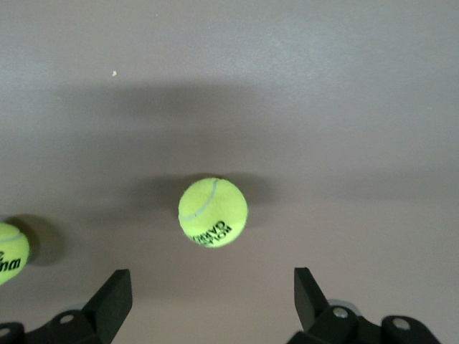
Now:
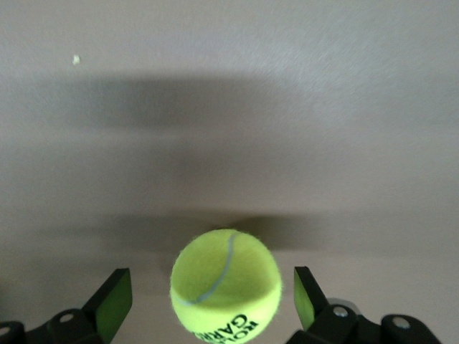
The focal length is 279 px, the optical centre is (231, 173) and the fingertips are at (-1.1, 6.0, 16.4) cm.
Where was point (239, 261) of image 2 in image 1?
[220, 193]
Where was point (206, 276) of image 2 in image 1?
[200, 201]
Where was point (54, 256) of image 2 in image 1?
[99, 209]
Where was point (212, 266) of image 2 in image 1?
[203, 196]
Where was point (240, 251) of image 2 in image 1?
[220, 188]
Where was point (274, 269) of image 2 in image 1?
[243, 201]
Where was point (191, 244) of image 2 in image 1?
[190, 186]
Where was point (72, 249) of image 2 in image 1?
[111, 204]
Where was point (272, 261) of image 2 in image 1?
[241, 196]
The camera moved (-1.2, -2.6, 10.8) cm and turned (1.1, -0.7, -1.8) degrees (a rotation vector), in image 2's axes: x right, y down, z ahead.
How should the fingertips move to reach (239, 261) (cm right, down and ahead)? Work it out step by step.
Same point in image 1: (220, 193)
Lens distortion: small
Corrected for the turn = (220, 193) rotated by (-1.1, 0.7, 1.8) degrees = (223, 198)
Parallax in y = 198 − 261 = -63 px
Pixels from centre = 198 − 173 = 25 px
Depth = (focal length × move down − pixels from centre × move ahead) ÷ parallax = (279 × (-2.6) − 25 × 10.8) ÷ (-63) = (-725.4 − 270) ÷ (-63) = -995.4 ÷ (-63) = 15.8 cm
Right of the camera = (x − centre x) × depth ÷ focal length = (239 − 231) × 15.8 ÷ 279 = 0.5 cm
Down from the camera = (y − centre y) × depth ÷ focal length = (261 − 173) × 15.8 ÷ 279 = 5.0 cm
From the fingertips = (right, down, depth) − fingertips = (0.5, 5.0, 15.8) − (-1.1, 6.0, 16.4) = (1.6, -1.0, -0.6) cm
Between the fingers? yes
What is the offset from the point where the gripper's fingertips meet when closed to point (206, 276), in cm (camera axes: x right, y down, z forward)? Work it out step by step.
Same point in image 1: (200, 201)
Lens distortion: small
Corrected for the turn = (200, 201) rotated by (-1.1, 0.7, 1.8) degrees = (202, 205)
Parallax in y = 205 − 276 = -71 px
Pixels from centre = 205 − 173 = 32 px
Depth = (focal length × move down − pixels from centre × move ahead) ÷ parallax = (279 × (-2.6) − 32 × 10.8) ÷ (-71) = (-725.4 − 345.6) ÷ (-71) = -1071 ÷ (-71) = 15.1 cm
Right of the camera = (x − centre x) × depth ÷ focal length = (206 − 231) × 15.1 ÷ 279 = -1.4 cm
Down from the camera = (y − centre y) × depth ÷ focal length = (276 − 173) × 15.1 ÷ 279 = 5.6 cm
From the fingertips = (right, down, depth) − fingertips = (-1.4, 5.6, 15.1) − (-1.1, 6.0, 16.4) = (-0.3, -0.4, -1.3) cm
Between the fingers? yes
